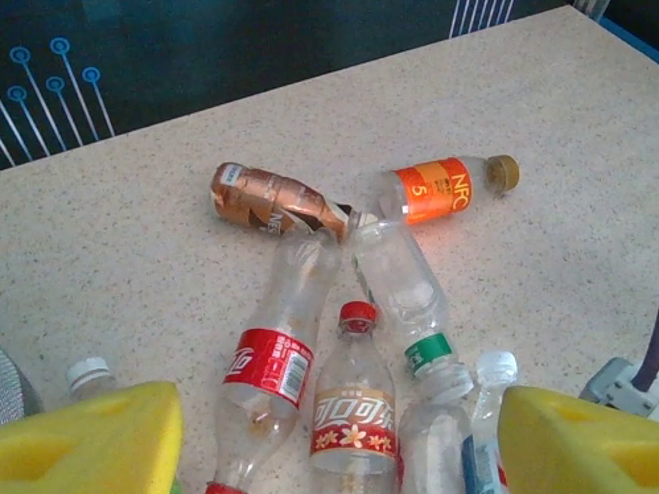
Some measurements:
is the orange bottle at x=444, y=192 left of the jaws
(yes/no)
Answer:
No.
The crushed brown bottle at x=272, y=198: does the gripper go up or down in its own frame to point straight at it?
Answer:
Down.
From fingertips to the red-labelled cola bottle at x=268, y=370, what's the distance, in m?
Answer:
Approximately 0.295 meters.
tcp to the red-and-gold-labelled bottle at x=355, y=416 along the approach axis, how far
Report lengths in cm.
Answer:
Approximately 19.2 centimeters.
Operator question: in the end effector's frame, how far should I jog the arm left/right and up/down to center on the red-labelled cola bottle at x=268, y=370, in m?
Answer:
0.051 meters to the left, 0.193 meters down.
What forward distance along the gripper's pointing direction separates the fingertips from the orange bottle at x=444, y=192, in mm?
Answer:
Approximately 402 millimeters.
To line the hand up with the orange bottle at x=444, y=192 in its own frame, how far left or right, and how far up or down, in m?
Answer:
0.103 meters to the right, 0.130 meters down.
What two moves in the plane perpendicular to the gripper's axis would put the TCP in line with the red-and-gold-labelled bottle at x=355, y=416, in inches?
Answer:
0.5 inches to the right, 8.3 inches down.
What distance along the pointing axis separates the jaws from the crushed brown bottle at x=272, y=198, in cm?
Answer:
Approximately 37.8 centimeters.
